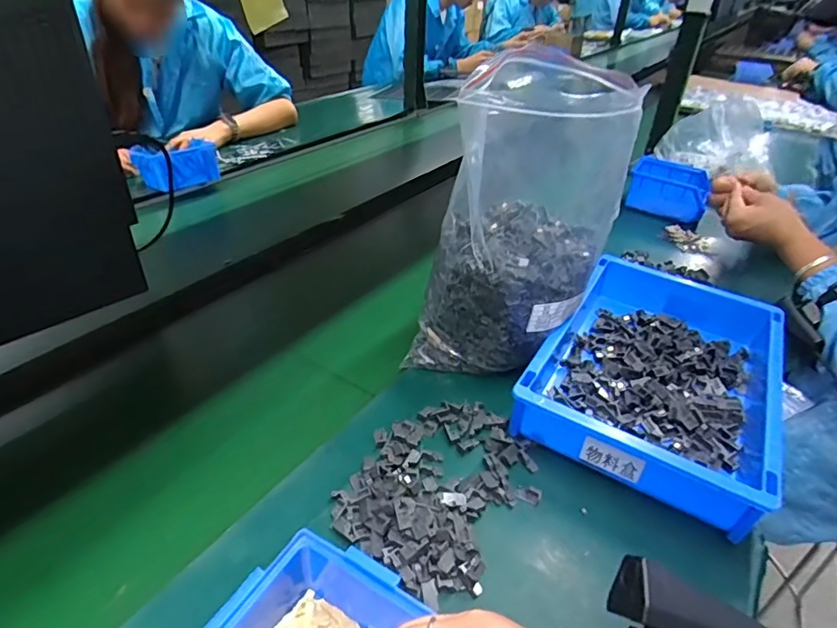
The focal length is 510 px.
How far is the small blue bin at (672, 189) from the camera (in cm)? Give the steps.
Opposite edges: (630, 179), (707, 201)
True size ≈ 14.7 cm
Size in pixels = √((707 - 630)² + (201 - 179)²) = 80 px
Distance from the camera = focal length × true size / size in pixels = 510 × 14.7 / 80 = 93.7 cm
